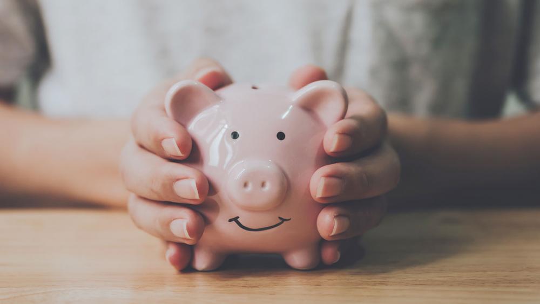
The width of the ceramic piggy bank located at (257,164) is 3 inches.
